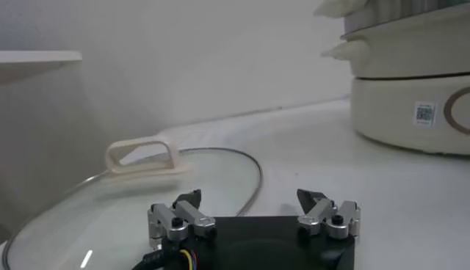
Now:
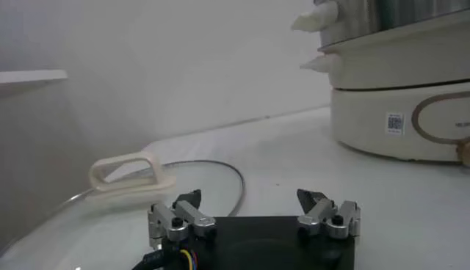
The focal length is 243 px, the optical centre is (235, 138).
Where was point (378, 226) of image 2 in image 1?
[406, 218]
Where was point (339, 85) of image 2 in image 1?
[362, 74]
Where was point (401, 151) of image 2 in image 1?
[428, 144]
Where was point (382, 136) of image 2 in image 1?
[408, 127]
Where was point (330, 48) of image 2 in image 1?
[356, 33]
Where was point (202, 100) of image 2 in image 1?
[214, 88]
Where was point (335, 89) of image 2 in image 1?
[357, 78]
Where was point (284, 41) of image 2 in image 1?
[301, 30]
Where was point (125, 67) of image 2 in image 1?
[138, 52]
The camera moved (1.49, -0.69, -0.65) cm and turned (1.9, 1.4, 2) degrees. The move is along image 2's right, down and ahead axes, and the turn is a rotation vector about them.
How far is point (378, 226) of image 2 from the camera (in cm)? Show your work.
Same point in image 1: (406, 218)
Lens distortion: small
Corrected for the turn = (406, 218) rotated by (-1.9, -1.4, -2) degrees = (402, 220)
Shift in x = 402 - 378 = 24 px
Pixels from centre = 402 - 235 = 167 px
Depth = (focal length · move right - pixels from centre · move ahead) / shift = (243 · 1.49 - 167 · (-0.65)) / 24 = (362.07 - (-108.55)) / 24 = 470.62 / 24 = 19.6 cm
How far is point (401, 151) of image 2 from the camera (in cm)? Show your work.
Same point in image 1: (428, 144)
Lens distortion: small
Corrected for the turn = (428, 144) rotated by (-1.9, -1.4, -2) degrees = (419, 145)
Shift in x = 419 - 401 = 18 px
Pixels from centre = 419 - 235 = 184 px
Depth = (focal length · move right - pixels from centre · move ahead) / shift = (243 · 1.49 - 184 · (-0.65)) / 18 = (362.07 - (-119.6)) / 18 = 481.67 / 18 = 26.8 cm
